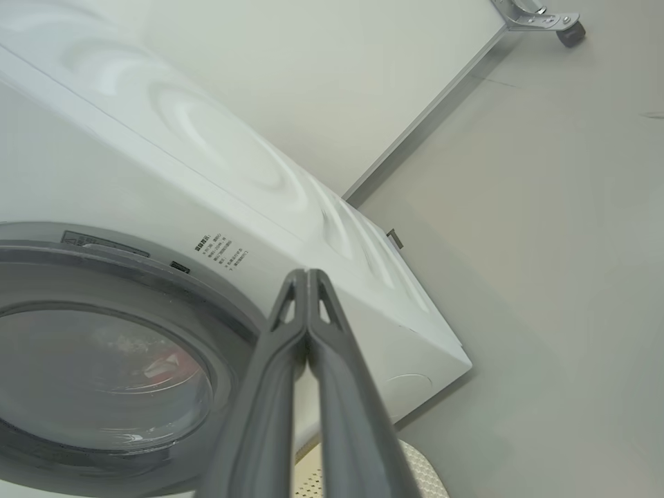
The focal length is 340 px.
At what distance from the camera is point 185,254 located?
30.0 centimetres

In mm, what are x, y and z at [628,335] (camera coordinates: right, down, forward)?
(345, 101, 426)

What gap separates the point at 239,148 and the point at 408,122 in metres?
0.571

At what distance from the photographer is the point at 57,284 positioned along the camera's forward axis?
26.8 centimetres

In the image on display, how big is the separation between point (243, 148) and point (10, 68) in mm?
295

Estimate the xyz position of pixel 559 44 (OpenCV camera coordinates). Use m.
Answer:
(0.488, -0.441, 0.767)

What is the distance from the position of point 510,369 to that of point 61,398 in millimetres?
628

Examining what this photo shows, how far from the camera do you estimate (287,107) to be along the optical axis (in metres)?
0.801

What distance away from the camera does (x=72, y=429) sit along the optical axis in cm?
42.2

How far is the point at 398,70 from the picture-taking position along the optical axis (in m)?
0.820

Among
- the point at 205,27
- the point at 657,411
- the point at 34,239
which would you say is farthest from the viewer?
the point at 205,27

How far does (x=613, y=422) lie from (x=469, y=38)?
0.803 metres

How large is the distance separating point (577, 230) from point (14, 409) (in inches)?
31.75

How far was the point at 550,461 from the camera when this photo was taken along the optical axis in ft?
1.347

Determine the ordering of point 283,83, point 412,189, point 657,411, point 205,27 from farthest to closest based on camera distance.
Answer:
1. point 412,189
2. point 283,83
3. point 205,27
4. point 657,411

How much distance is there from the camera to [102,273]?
0.874 feet

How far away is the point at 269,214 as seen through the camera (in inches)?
14.37

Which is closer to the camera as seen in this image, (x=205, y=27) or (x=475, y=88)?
(x=205, y=27)

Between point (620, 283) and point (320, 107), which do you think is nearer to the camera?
point (620, 283)

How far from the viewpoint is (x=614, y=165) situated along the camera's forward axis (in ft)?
1.791

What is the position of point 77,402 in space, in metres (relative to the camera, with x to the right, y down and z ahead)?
(-0.365, 0.222, 0.450)

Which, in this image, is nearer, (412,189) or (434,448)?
(434,448)

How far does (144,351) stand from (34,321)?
5.89 inches
